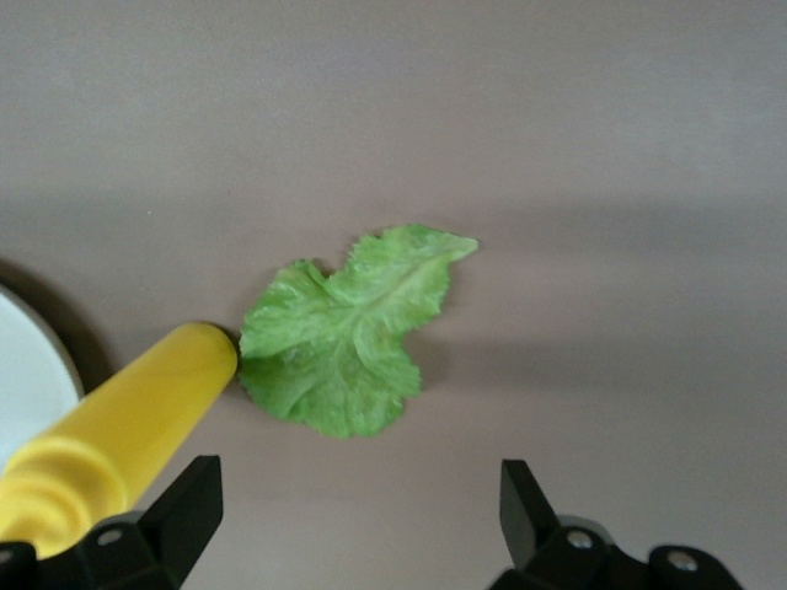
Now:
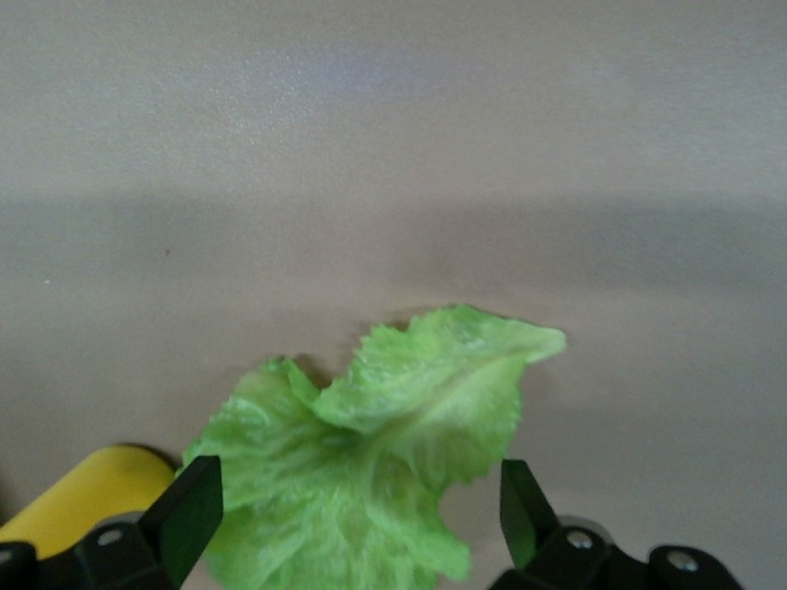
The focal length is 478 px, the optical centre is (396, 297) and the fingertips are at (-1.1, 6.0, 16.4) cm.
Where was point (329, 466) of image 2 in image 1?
[334, 327]
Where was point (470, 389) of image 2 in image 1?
[420, 275]
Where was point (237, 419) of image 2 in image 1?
[278, 294]
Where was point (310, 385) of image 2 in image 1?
[321, 275]
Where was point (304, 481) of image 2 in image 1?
[318, 338]
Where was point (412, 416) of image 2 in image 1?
[385, 294]
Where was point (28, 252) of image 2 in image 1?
[137, 193]
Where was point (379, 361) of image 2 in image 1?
[364, 259]
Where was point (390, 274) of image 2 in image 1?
[370, 206]
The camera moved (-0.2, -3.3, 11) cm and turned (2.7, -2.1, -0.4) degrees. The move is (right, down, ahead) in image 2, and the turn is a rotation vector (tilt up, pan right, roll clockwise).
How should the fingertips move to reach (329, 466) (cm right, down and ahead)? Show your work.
Match in image 1: (334, 327)
Lens distortion: small
With the camera's turn undone = (334, 327) rotated by (-2.7, 2.1, 0.4) degrees = (351, 349)
Disparity in y = 349 - 466 = -117 px
Pixels from centre = 349 - 297 = 52 px
Depth = (focal length · move down - pixels from centre · move ahead) / disparity = (478 · (-3.3) - 52 · 11) / (-117) = (-1577.4 - 572) / (-117) = -2149.4 / (-117) = 18.4 cm
Right of the camera = (x - centre x) · depth / focal length = (329 - 396) · 18.4 / 478 = -2.6 cm
Down from the camera = (y - centre y) · depth / focal length = (466 - 297) · 18.4 / 478 = 6.5 cm
From the fingertips = (right, down, depth) - fingertips = (-2.6, 6.5, 18.4) - (-1.1, 6.0, 16.4) = (-1.5, 0.5, 2.0) cm
Between the fingers? no
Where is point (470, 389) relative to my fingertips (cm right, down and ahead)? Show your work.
Match in image 1: (420, 275)
Lens distortion: small
With the camera's turn undone = (420, 275) rotated by (-2.7, 2.1, 0.4) degrees = (438, 298)
Disparity in y = 298 - 389 = -91 px
Pixels from centre = 298 - 297 = 1 px
Depth = (focal length · move down - pixels from centre · move ahead) / disparity = (478 · (-3.3) - 1 · 11) / (-91) = (-1577.4 - 11) / (-91) = -1588.4 / (-91) = 17.5 cm
Right of the camera = (x - centre x) · depth / focal length = (470 - 396) · 17.5 / 478 = 2.7 cm
Down from the camera = (y - centre y) · depth / focal length = (389 - 297) · 17.5 / 478 = 3.4 cm
From the fingertips = (right, down, depth) - fingertips = (2.7, 3.4, 17.5) - (-1.1, 6.0, 16.4) = (3.8, -2.6, 1.1) cm
Between the fingers? no
